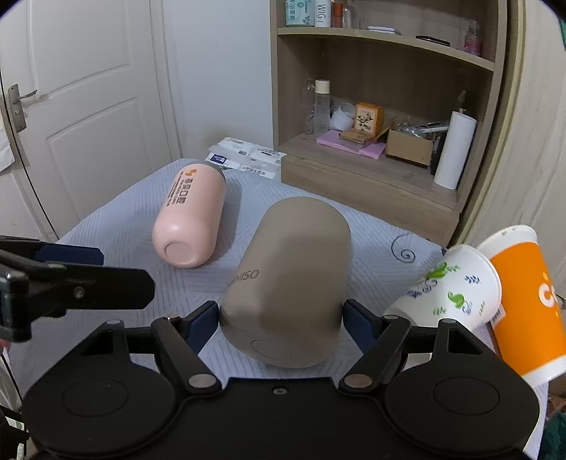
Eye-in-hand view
If you measured straight from the taupe cup located at (290, 280) to the grey patterned cloth located at (117, 226) with a ruler, what would you get? -> The distance separating the taupe cup located at (290, 280) and the grey patterned cloth located at (117, 226) is roughly 274 mm.
The white door located at (81, 106) — depth? -> The distance from the camera to the white door located at (81, 106) is 789 mm.
Report the depth value at the grey patterned cloth located at (117, 226). -> The distance between the lens and the grey patterned cloth located at (117, 226) is 295 mm.
